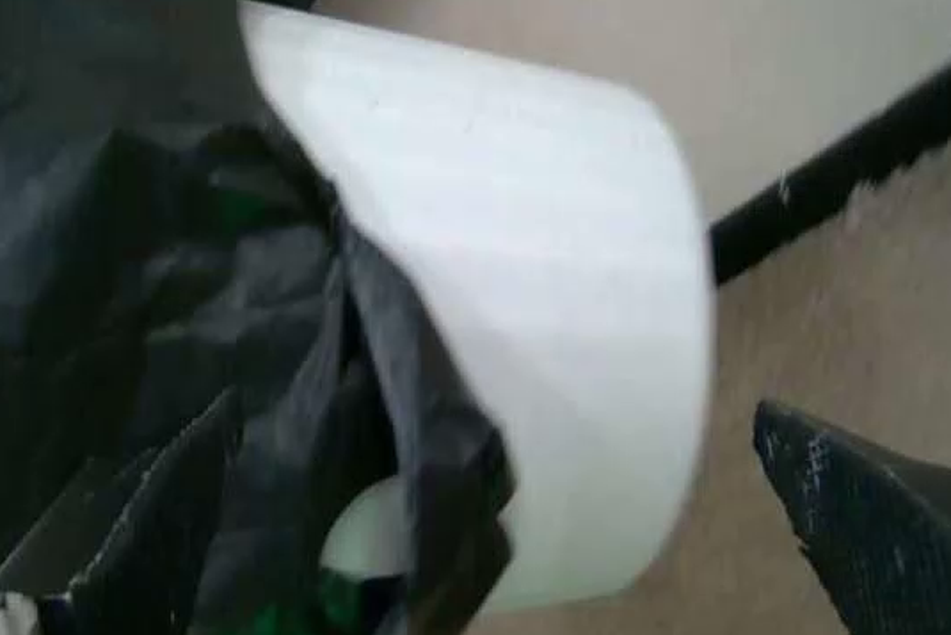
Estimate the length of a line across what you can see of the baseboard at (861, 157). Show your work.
Actual span ~ 4.2 cm
Edges: (847, 136), (877, 180)
Apparent span = sqrt((877 - 847)**2 + (180 - 136)**2) = 53 px
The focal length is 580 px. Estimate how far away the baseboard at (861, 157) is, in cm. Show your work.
Distance from the camera = focal length * actual span / apparent span = 580 * 4.2 / 53 = 46.0 cm
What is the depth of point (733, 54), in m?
0.438
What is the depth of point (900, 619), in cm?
8.1
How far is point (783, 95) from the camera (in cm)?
45.2
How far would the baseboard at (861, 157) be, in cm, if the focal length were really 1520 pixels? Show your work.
Distance from the camera = focal length * actual span / apparent span = 1520 * 4.2 / 53 = 120.5 cm
